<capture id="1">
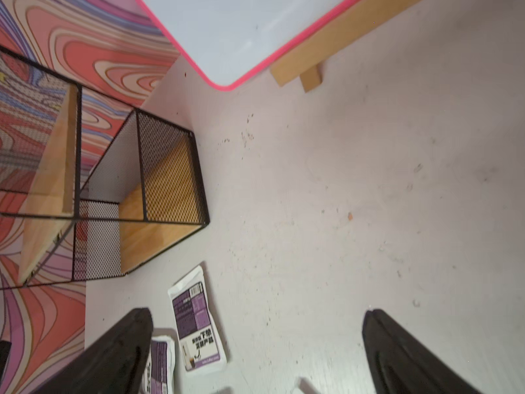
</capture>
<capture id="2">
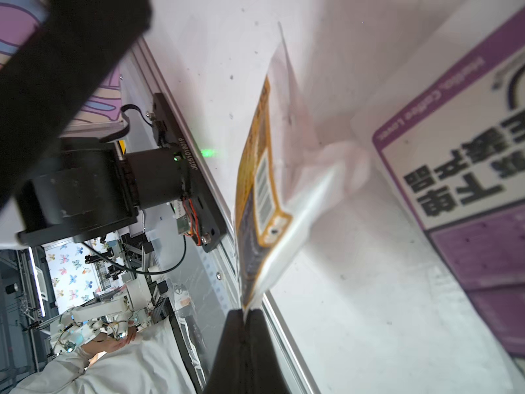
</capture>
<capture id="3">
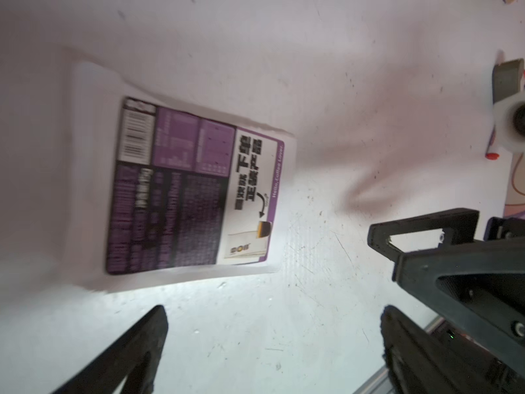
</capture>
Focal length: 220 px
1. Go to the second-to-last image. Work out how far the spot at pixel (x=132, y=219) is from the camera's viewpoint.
approx. 24.3 centimeters
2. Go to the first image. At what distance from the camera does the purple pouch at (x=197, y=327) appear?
approx. 30.9 centimeters
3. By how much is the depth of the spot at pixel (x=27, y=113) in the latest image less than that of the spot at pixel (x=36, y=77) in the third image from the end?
38.0 centimeters
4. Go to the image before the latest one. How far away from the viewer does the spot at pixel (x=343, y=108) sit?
approx. 10.7 centimeters
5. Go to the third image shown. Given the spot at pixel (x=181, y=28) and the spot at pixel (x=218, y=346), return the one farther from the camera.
the spot at pixel (x=218, y=346)
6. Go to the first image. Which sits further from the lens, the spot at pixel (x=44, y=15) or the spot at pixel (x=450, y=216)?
the spot at pixel (x=44, y=15)
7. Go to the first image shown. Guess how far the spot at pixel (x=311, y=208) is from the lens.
approx. 23.5 centimeters
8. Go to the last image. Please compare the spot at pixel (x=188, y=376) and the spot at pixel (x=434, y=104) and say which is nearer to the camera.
the spot at pixel (x=188, y=376)
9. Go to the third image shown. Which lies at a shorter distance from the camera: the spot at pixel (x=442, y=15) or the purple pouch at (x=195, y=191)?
the purple pouch at (x=195, y=191)
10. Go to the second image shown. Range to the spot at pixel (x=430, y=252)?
approx. 9.6 centimeters
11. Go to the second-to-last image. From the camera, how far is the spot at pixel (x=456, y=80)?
approx. 7.0 centimeters
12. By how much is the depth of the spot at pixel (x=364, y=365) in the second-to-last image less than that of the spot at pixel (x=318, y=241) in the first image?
8.8 centimeters
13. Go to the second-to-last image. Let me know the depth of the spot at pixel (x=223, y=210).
approx. 23.3 centimeters
